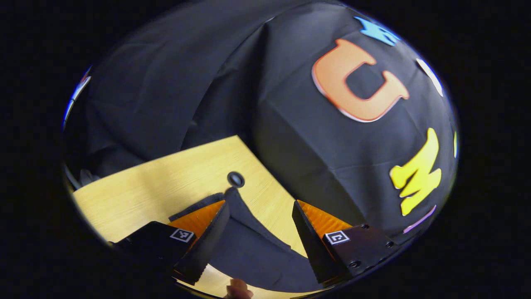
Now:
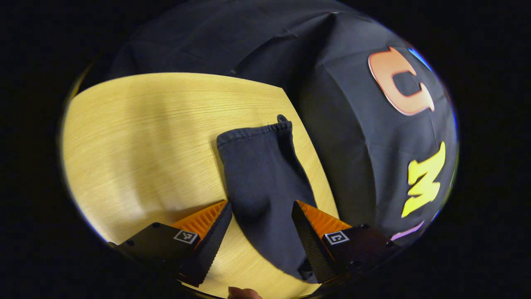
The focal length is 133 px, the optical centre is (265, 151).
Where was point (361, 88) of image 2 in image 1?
[311, 112]
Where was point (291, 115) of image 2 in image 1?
[247, 164]
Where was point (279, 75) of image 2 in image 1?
[232, 119]
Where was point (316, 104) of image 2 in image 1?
[269, 143]
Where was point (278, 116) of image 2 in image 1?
[229, 176]
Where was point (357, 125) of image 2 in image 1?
[316, 154]
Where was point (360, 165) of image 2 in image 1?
[332, 190]
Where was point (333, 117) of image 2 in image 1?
[289, 152]
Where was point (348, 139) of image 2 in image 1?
[311, 169]
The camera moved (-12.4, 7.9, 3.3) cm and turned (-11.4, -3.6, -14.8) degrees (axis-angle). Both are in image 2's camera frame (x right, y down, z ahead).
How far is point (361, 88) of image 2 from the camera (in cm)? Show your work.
Same point in image 1: (311, 112)
Lens distortion: too large to triangulate
Depth ≈ 33.0 cm
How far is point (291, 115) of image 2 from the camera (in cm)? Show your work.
Same point in image 1: (247, 164)
Lens distortion: too large to triangulate
Depth ≈ 41.2 cm
